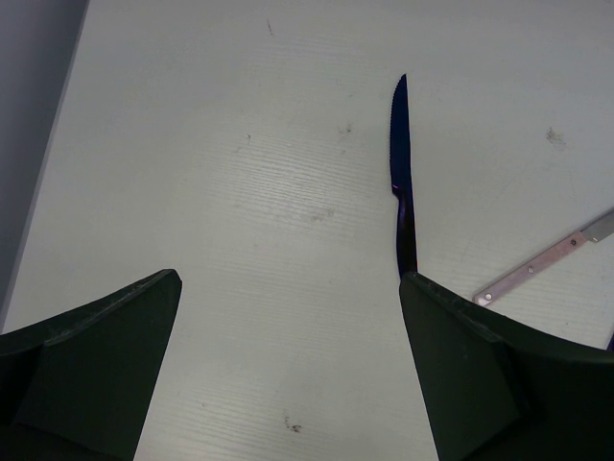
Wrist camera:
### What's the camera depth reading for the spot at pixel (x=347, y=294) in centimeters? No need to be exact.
About 34 centimeters from the camera.

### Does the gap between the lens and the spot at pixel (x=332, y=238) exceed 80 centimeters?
No

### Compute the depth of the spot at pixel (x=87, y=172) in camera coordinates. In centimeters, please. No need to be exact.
It's roughly 36 centimeters from the lens.

